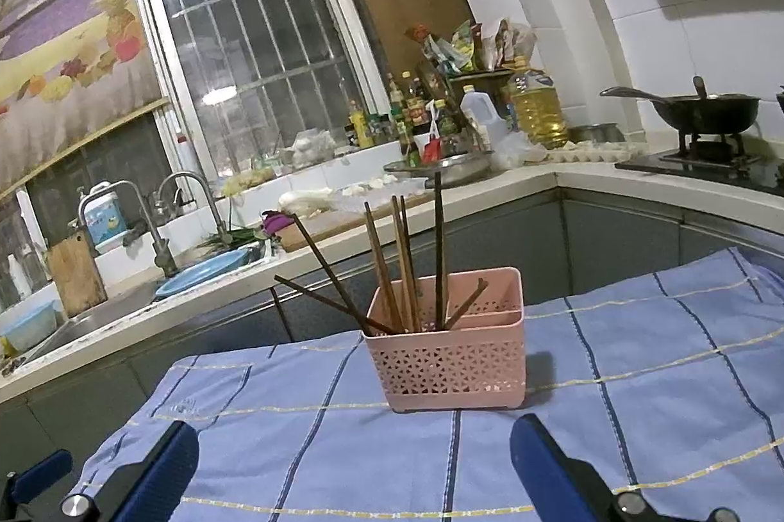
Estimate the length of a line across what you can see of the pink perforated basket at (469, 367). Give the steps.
Physical size ≈ 15.6 cm
Edges: (367, 344), (523, 337)
Size in the image = √((523 - 367)² + (344 - 337)²) = 156 px
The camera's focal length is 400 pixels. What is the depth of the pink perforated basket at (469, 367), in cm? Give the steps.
Depth = focal length · physical size / size in the image = 400 · 15.6 / 156 = 40.0 cm
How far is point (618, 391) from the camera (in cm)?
34.2
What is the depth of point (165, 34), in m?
1.08
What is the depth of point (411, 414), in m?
0.43
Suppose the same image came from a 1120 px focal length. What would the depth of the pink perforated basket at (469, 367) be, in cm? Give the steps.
Depth = focal length · physical size / size in the image = 1120 · 15.6 / 156 = 112.0 cm
